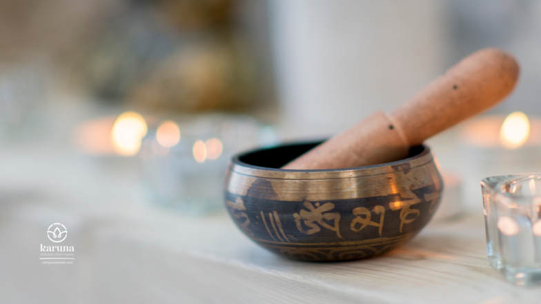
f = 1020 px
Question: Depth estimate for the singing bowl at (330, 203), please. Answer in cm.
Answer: 53.6

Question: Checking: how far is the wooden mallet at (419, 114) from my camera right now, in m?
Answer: 0.577

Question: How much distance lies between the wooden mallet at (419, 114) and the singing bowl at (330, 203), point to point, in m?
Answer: 0.080

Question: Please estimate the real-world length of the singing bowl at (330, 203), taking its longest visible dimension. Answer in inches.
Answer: 4.4

